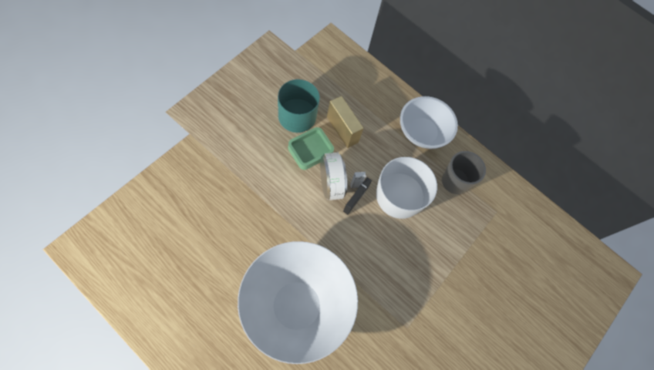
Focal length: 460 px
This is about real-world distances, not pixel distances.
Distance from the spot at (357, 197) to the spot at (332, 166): 7.7 cm
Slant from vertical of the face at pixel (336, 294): 39 deg
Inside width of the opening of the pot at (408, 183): 10.2 cm
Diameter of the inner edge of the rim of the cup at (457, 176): 6.0 cm
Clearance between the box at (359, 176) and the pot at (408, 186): 2.5 cm
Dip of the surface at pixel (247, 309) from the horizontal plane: 53 deg
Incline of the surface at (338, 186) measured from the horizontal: 50 deg
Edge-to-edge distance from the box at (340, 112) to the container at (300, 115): 2.1 cm
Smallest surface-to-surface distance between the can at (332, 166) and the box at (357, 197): 1.0 cm
